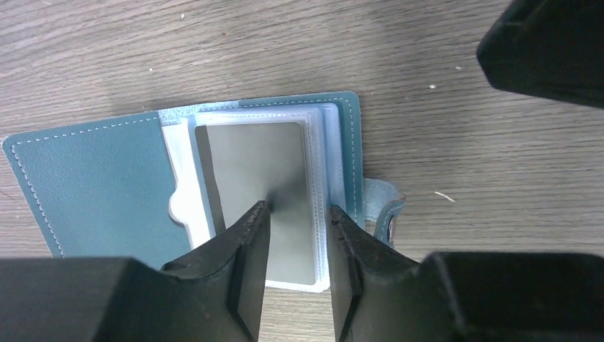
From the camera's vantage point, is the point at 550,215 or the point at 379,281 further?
the point at 550,215

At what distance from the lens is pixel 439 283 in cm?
3.7

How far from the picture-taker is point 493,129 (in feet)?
0.42

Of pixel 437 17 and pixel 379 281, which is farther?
pixel 437 17

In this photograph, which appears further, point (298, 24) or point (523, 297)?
point (298, 24)

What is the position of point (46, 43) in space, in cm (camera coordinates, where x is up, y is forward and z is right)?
(7.1, 16.7, -14.0)

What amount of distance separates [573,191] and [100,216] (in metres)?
0.21

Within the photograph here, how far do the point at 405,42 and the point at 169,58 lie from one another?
0.366 feet

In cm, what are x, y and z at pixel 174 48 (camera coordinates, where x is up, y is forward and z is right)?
(6.1, 15.0, -6.3)

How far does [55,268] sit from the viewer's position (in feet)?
0.11

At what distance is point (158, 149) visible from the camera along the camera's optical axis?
0.515ft

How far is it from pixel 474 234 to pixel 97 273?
154 mm

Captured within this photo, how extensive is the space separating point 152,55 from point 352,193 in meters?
0.12

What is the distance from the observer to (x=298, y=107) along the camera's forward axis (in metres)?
0.14

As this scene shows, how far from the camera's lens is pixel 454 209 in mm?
143

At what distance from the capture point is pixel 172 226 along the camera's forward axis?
167 millimetres

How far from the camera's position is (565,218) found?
0.13 meters
